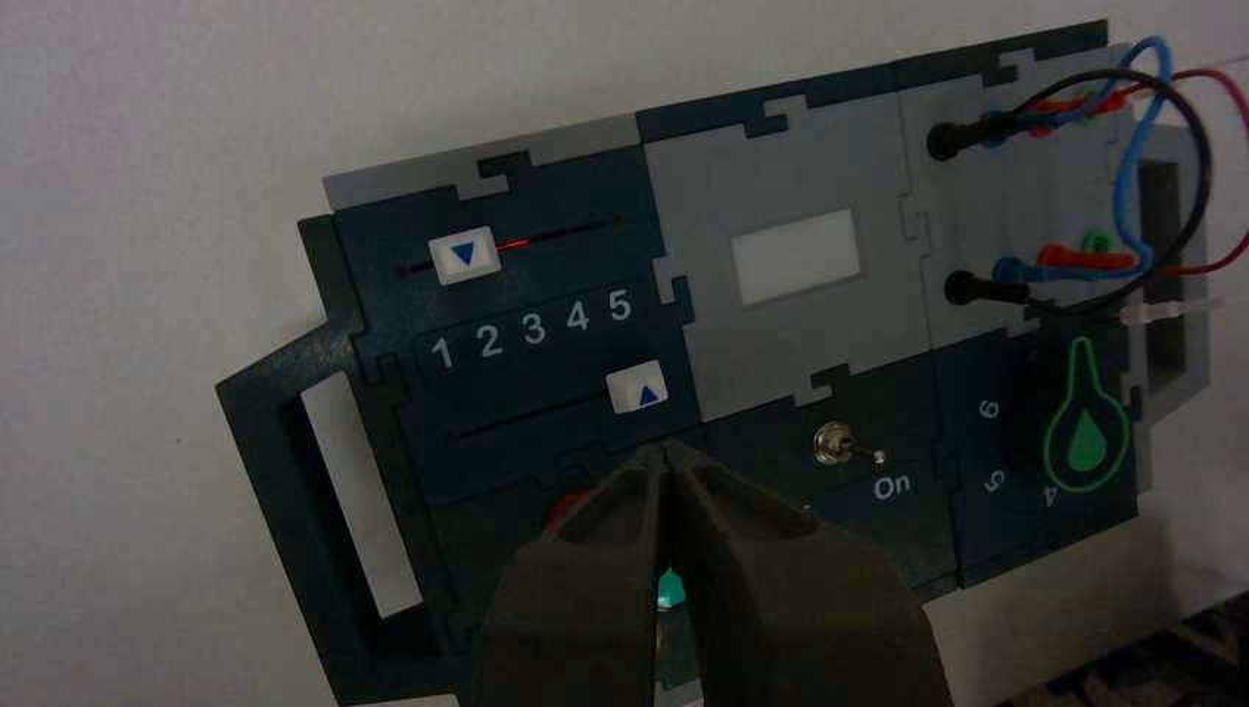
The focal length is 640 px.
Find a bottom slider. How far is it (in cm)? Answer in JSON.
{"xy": [637, 392], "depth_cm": 20.8}
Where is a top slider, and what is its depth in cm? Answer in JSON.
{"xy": [463, 255], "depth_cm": 18.6}
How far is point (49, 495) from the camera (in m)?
0.258
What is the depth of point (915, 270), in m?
0.244
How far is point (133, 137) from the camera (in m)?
0.246
